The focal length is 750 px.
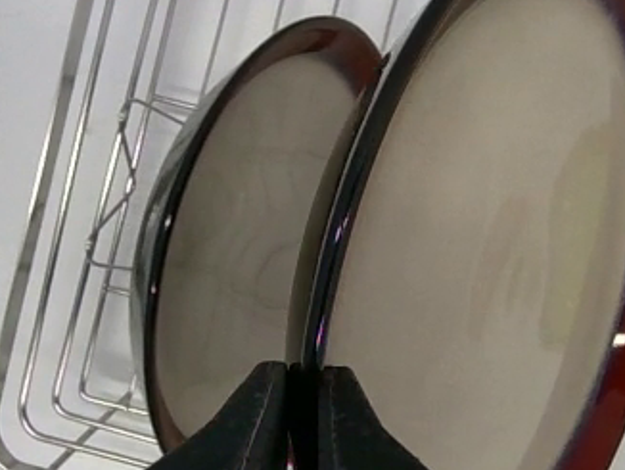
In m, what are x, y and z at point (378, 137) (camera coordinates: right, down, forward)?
(0.012, -0.018, 0.139)

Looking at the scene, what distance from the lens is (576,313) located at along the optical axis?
249mm

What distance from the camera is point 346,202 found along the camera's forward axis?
135mm

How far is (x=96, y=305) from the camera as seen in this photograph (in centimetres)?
43.9

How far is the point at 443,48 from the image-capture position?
6.76 inches

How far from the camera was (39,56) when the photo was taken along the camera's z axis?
0.449 m

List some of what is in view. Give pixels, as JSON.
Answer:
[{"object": "wire dish rack", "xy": [58, 325]}]

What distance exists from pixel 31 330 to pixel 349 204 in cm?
35.8

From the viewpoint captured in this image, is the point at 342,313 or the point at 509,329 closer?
the point at 342,313

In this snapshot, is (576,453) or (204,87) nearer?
(576,453)

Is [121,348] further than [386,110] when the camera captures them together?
Yes

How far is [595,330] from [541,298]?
0.043 m

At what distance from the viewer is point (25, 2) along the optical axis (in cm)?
45.1

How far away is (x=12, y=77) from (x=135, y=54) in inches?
2.92

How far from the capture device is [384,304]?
175 millimetres

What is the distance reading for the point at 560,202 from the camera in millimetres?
226

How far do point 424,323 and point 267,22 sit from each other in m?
0.296

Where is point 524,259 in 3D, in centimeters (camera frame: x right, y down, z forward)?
(6.2, 0.7, 21.8)
